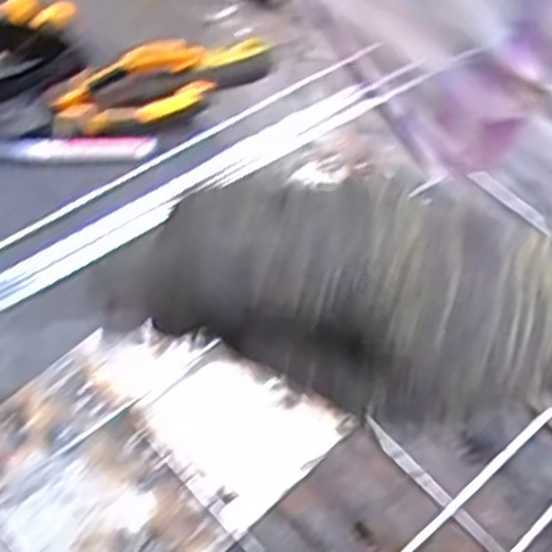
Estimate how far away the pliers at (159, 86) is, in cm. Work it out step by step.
Opposite edges: (52, 129), (265, 41)
Physical size across the view ≈ 16.8 cm
Size in pixels = sqrt((265 - 52)^2 + (129 - 41)^2) = 230 px
Focal length ≈ 810 px
Depth = focal length * physical size / size in pixels = 810 * 16.8 / 230 = 59.2 cm
